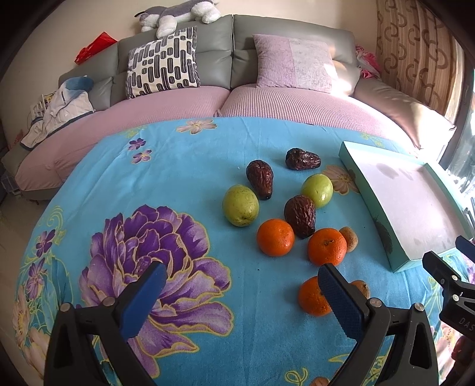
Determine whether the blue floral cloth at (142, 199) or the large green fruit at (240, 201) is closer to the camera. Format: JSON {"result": "large green fruit"}
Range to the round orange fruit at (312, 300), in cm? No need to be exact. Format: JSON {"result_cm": 12}
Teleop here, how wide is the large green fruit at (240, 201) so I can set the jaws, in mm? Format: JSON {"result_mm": 41}
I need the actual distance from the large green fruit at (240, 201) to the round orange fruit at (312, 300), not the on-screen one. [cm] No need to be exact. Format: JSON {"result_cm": 11}
